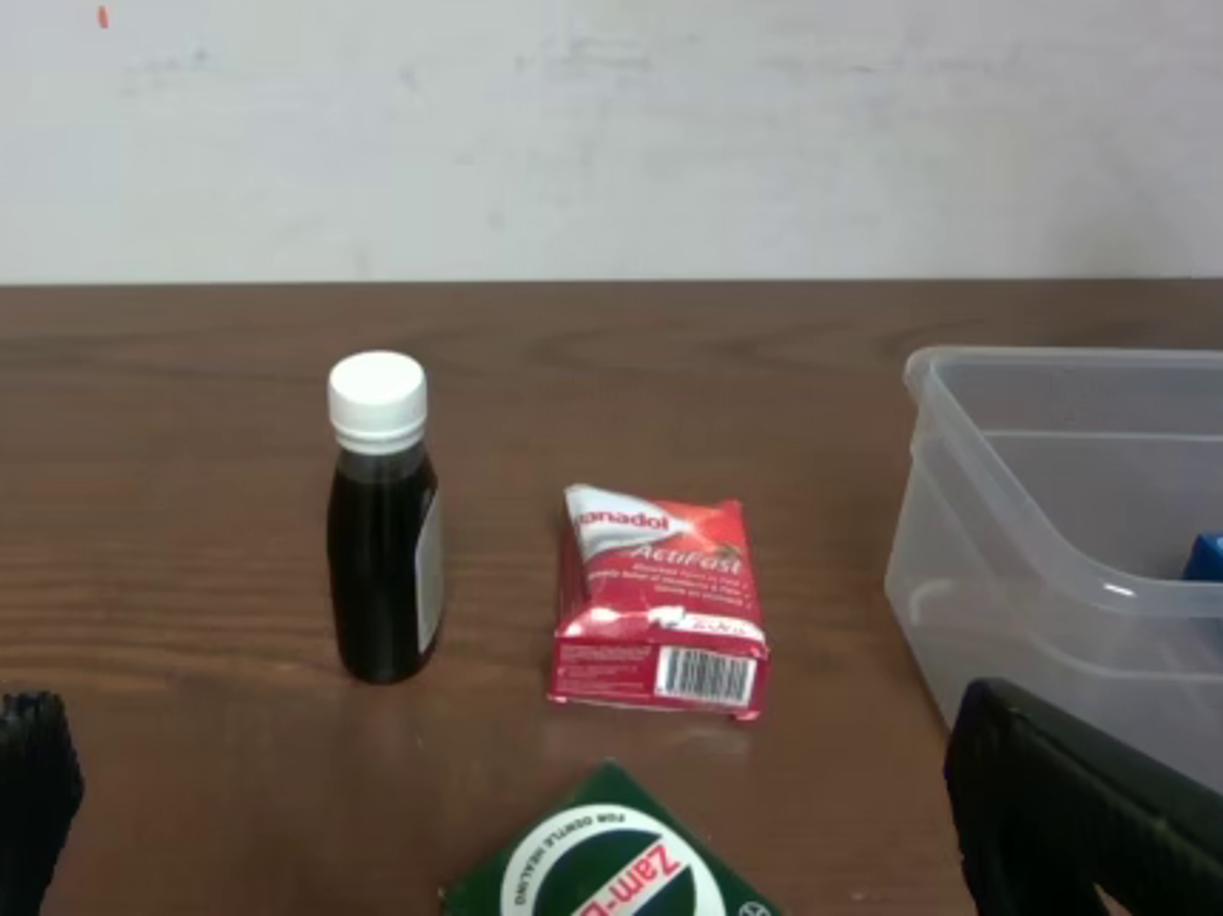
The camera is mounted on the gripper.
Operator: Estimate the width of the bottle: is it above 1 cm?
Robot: yes
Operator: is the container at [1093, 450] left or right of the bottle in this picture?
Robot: right
